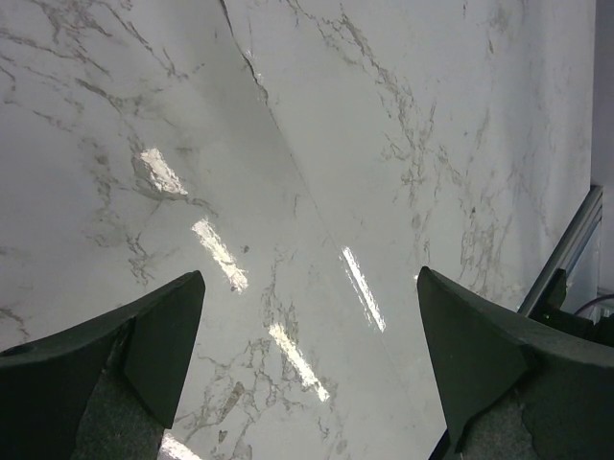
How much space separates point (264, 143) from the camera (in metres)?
0.201

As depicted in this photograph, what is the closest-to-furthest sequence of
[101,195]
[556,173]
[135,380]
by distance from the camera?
[135,380] → [101,195] → [556,173]

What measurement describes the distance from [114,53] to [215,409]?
0.616 ft

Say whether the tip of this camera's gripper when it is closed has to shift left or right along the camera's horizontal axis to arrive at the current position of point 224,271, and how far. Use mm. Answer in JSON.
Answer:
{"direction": "left", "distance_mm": 46}

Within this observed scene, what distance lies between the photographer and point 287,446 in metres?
0.262

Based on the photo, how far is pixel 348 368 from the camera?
291mm

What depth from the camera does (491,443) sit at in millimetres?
89

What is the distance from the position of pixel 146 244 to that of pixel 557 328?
58.1cm

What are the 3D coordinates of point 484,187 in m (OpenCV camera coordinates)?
(0.173, -0.045, 0.378)

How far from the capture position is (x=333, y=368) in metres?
0.278

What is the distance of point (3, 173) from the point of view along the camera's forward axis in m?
0.133

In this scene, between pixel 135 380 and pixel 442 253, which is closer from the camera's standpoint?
pixel 135 380

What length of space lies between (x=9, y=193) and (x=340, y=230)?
0.175m

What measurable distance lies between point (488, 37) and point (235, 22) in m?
0.254

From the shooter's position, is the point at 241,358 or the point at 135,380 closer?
the point at 135,380

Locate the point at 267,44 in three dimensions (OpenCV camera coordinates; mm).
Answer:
(-23, -95, 190)

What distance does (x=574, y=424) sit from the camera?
0.202ft

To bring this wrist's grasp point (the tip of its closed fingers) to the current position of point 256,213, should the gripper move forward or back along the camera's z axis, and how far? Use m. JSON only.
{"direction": "forward", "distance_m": 0.058}

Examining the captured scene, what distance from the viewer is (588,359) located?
0.214 feet

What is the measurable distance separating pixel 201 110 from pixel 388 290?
0.200 meters

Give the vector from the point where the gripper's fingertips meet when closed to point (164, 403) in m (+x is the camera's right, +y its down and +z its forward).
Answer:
(-0.042, 0.033, -0.038)

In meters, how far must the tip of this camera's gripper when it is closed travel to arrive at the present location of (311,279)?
0.096

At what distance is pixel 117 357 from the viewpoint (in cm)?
8.5

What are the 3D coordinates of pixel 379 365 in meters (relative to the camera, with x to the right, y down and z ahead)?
(0.057, 0.114, 0.319)

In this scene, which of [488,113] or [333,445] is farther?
[488,113]

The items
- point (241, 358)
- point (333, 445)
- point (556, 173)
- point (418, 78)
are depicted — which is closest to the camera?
point (241, 358)

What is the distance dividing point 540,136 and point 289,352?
40.5 centimetres
